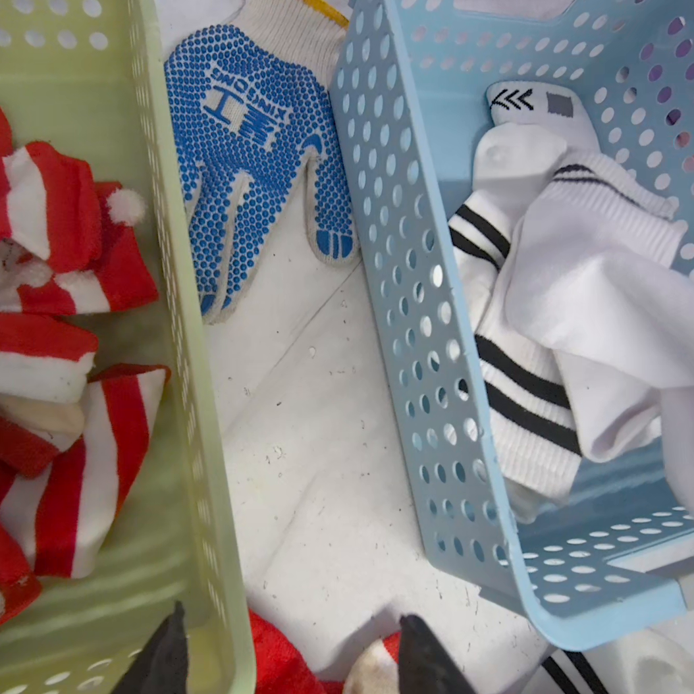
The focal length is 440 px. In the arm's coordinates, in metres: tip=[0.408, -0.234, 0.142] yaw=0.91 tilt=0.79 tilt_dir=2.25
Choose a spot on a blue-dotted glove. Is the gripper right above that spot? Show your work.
Blue-dotted glove: at (250, 70)
Going straight down, the gripper lands at: (243, 582)
Offset right in the picture ≈ -0.006 m
Offset up in the picture ≈ 0.263 m
Picture right, in the arm's axes = (cos(yaw), sin(yaw)) = (cos(0.91), sin(0.91)) = (0.614, 0.790)
Picture up, in the arm's axes = (-sin(yaw), cos(yaw)) = (-0.790, 0.614)
Move = offset right × picture right + offset up × picture up = -0.006 × (0.614, 0.790) + 0.263 × (-0.790, 0.614) = (-0.211, 0.157) m
Goal = tip + move = (0.408, -0.234) + (-0.211, 0.157) = (0.197, -0.077) m
Distance to move = √((-0.211)² + 0.157²) = 0.263 m
Lined up (within 0.02 m)? 0.263 ≥ 0.02, so no
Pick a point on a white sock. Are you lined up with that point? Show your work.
White sock: at (671, 349)
Going straight down, the gripper lands at: (243, 582)
Offset right in the picture ≈ 0.166 m
Offset up in the picture ≈ 0.087 m
Picture right, in the arm's axes = (cos(yaw), sin(yaw)) = (cos(0.91), sin(0.91)) = (0.614, 0.790)
Picture up, in the arm's axes = (-sin(yaw), cos(yaw)) = (-0.790, 0.614)
Move = offset right × picture right + offset up × picture up = 0.166 × (0.614, 0.790) + 0.087 × (-0.790, 0.614) = (0.033, 0.185) m
Goal = tip + move = (0.408, -0.234) + (0.033, 0.185) = (0.441, -0.049) m
Distance to move = √(0.033² + 0.185²) = 0.188 m
Lined up (within 0.02 m)? 0.188 ≥ 0.02, so no
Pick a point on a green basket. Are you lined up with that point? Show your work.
Green basket: at (61, 58)
Going straight down, the gripper lands at: (243, 582)
Offset right in the picture ≈ -0.102 m
Offset up in the picture ≈ 0.239 m
Picture right, in the arm's axes = (cos(yaw), sin(yaw)) = (cos(0.91), sin(0.91)) = (0.614, 0.790)
Picture up, in the arm's axes = (-sin(yaw), cos(yaw)) = (-0.790, 0.614)
Move = offset right × picture right + offset up × picture up = -0.102 × (0.614, 0.790) + 0.239 × (-0.790, 0.614) = (-0.251, 0.066) m
Goal = tip + move = (0.408, -0.234) + (-0.251, 0.066) = (0.157, -0.168) m
Distance to move = √((-0.251)² + 0.066²) = 0.260 m
Lined up (within 0.02 m)? 0.260 ≥ 0.02, so no
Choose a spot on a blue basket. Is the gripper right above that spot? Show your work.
Blue basket: at (640, 56)
Going straight down, the gripper lands at: (243, 582)
Offset right in the picture ≈ 0.235 m
Offset up in the picture ≈ 0.286 m
Picture right, in the arm's axes = (cos(yaw), sin(yaw)) = (cos(0.91), sin(0.91)) = (0.614, 0.790)
Picture up, in the arm's axes = (-sin(yaw), cos(yaw)) = (-0.790, 0.614)
Move = offset right × picture right + offset up × picture up = 0.235 × (0.614, 0.790) + 0.286 × (-0.790, 0.614) = (-0.082, 0.361) m
Goal = tip + move = (0.408, -0.234) + (-0.082, 0.361) = (0.326, 0.127) m
Distance to move = √((-0.082)² + 0.361²) = 0.370 m
Lined up (within 0.02 m)? 0.370 ≥ 0.02, so no
